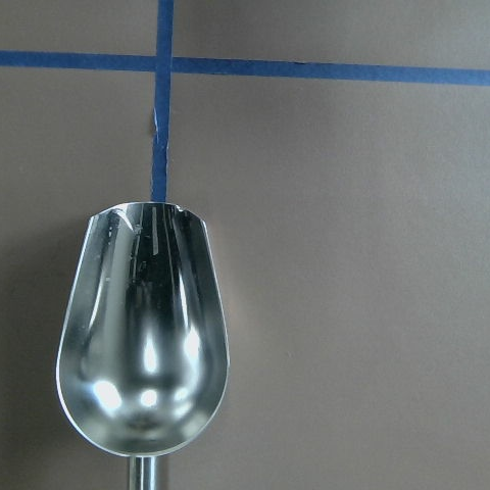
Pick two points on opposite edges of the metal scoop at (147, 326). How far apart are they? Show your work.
Real span ≈ 15.0 cm
Opposite edges: (129, 456), (165, 204)
Span in the image = √((165 - 129)² + (456 - 204)²) = 255 px
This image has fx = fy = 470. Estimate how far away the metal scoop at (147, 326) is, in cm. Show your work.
Depth = focal length · real span / span in the image = 470 · 15.0 / 255 = 27.6 cm
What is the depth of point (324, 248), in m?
0.311
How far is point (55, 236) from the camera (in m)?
0.307
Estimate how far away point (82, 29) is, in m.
0.305
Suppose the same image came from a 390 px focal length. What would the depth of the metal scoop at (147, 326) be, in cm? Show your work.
Depth = focal length · real span / span in the image = 390 · 15.0 / 255 = 22.9 cm
